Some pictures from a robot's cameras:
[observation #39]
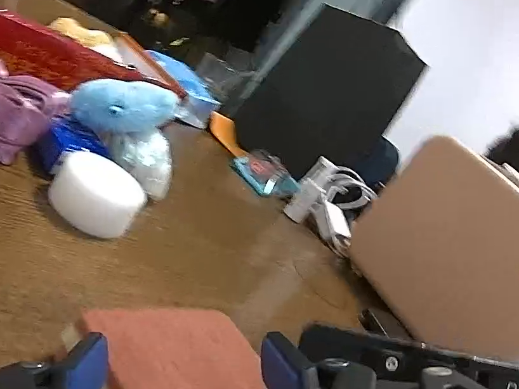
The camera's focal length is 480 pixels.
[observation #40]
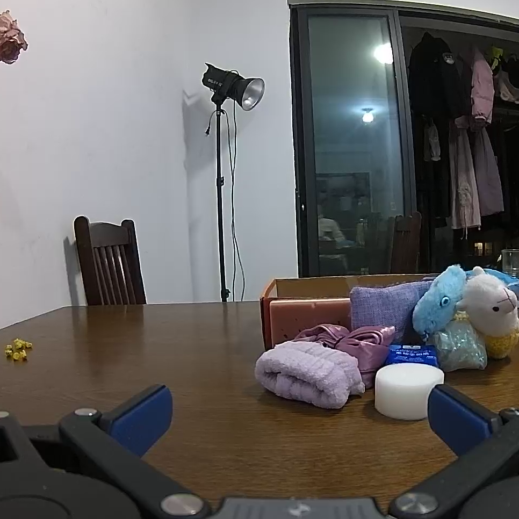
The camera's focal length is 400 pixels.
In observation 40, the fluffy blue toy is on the right.
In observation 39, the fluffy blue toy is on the left.
